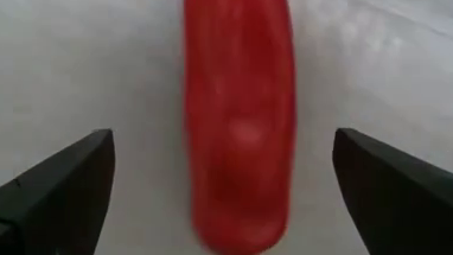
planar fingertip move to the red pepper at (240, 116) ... Right by 6 mm, up by 2 mm
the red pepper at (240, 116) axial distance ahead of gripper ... 17 mm
